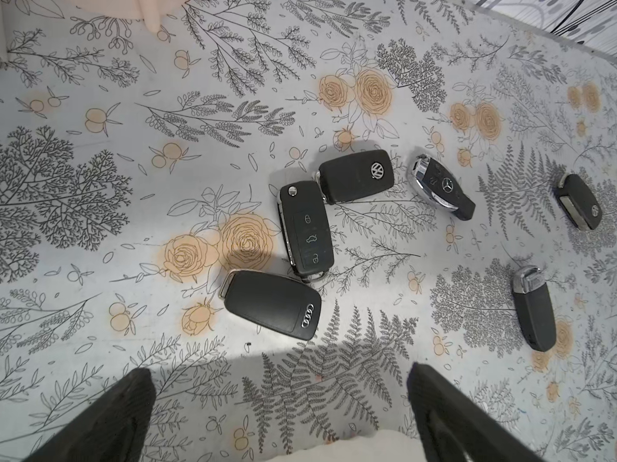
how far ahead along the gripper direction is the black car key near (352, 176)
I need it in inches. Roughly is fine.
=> About 5 inches
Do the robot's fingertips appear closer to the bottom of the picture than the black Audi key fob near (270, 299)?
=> Yes
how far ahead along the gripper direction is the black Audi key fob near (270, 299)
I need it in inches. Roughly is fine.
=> About 3 inches
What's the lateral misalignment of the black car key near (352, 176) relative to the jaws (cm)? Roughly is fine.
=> Right by 6 centimetres
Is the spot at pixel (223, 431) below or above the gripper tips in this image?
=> Below
